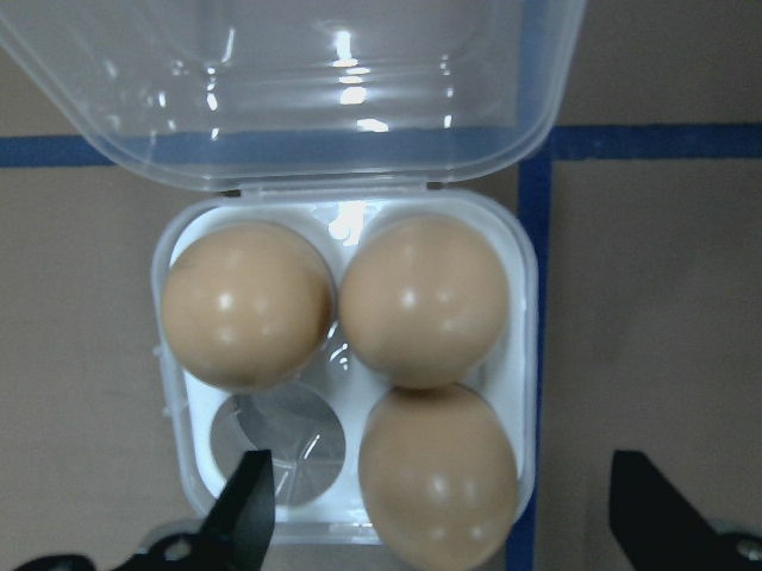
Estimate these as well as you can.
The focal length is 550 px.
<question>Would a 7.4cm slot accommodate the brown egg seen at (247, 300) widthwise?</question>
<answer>yes</answer>
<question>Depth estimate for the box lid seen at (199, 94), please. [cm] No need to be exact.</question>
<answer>17cm or so.</answer>
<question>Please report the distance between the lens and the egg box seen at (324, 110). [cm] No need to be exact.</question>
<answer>It's roughly 17cm from the lens.</answer>
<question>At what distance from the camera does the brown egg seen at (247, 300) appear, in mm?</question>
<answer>123mm.</answer>
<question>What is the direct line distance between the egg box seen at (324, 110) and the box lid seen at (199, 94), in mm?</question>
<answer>The distance is about 40mm.</answer>
